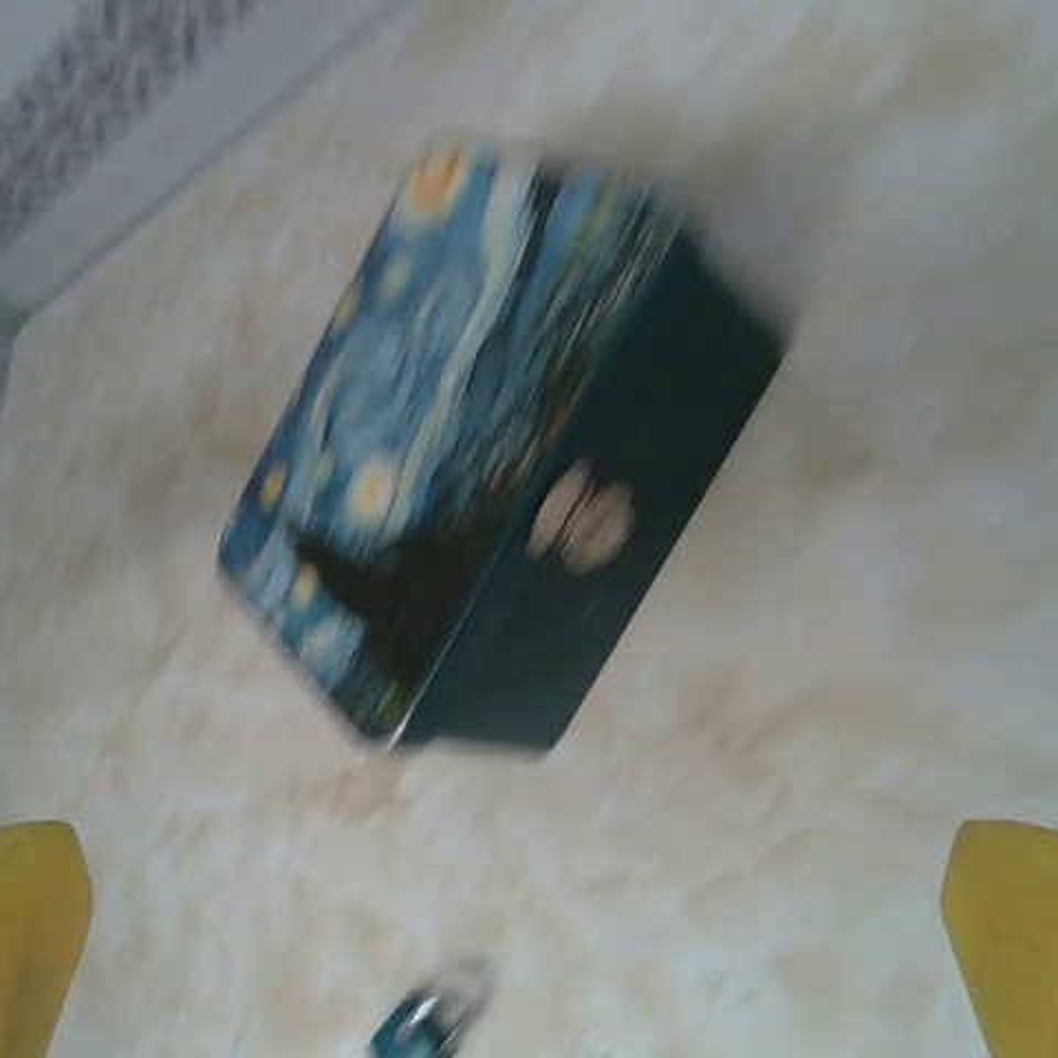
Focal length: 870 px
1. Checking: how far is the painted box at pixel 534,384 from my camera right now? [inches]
I'd estimate 9.4 in.
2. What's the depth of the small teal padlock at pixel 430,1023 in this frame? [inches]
I'd say 11.7 in.
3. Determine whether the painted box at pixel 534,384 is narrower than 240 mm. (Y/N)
Y
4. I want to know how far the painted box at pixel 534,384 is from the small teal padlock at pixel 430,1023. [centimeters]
The distance is about 22.1 cm.
